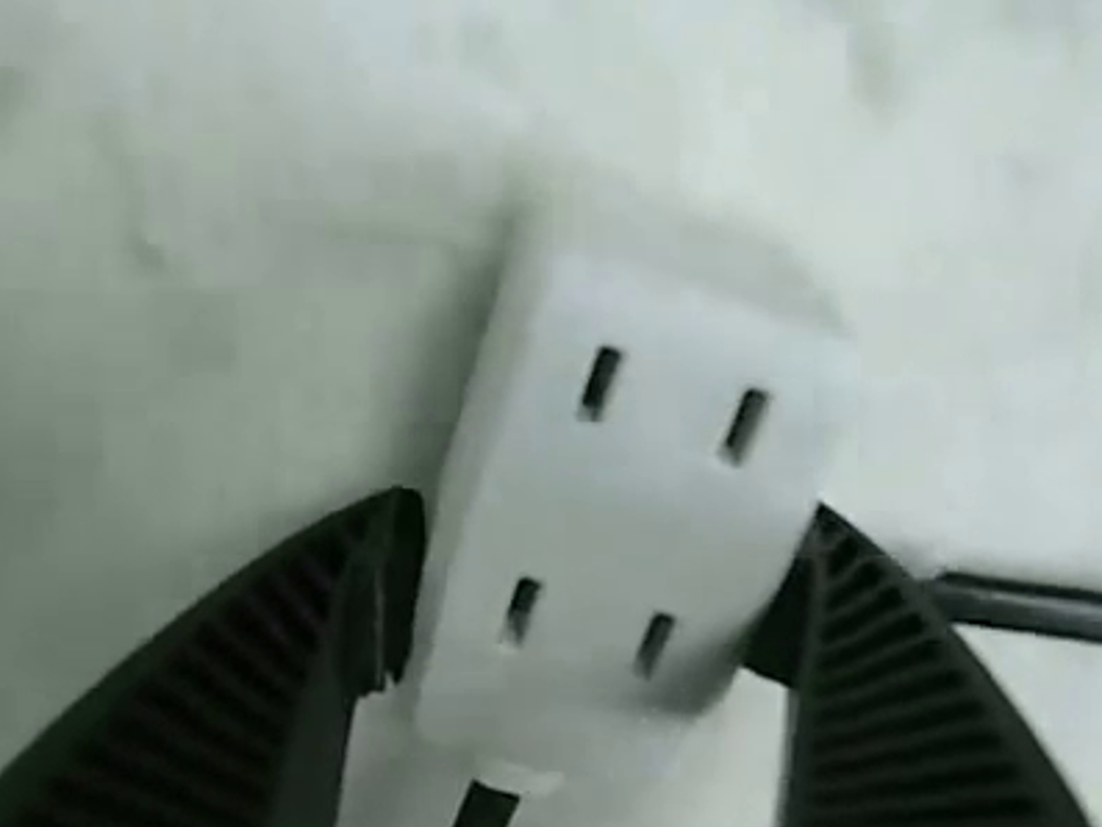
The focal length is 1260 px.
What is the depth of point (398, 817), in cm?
15.6
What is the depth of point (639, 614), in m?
0.12
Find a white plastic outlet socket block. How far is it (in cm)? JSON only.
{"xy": [653, 417], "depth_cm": 11.0}
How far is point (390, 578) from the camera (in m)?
0.12
